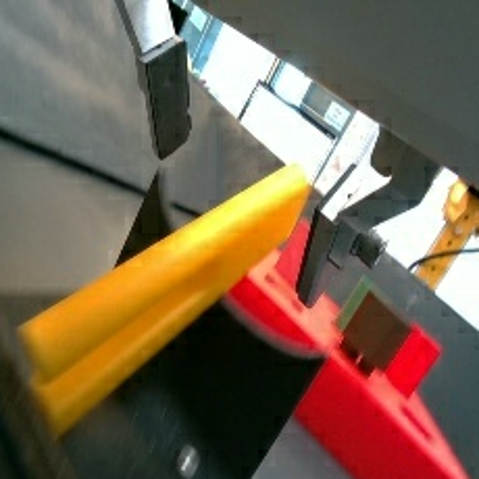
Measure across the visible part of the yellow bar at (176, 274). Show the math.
True size ≈ 13.8 cm
Edges: (33, 361), (306, 197)
Size in the image = √((306 - 33)² + (361 - 197)²) = 318 px
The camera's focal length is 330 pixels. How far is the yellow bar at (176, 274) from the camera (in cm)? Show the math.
Distance from the camera = focal length × true size / size in the image = 330 × 13.8 / 318 = 14.3 cm
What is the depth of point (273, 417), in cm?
15.1
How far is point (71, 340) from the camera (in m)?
0.101
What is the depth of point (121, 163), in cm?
40.2
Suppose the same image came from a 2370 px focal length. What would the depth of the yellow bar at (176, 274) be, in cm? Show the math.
Distance from the camera = focal length × true size / size in the image = 2370 × 13.8 / 318 = 102.8 cm
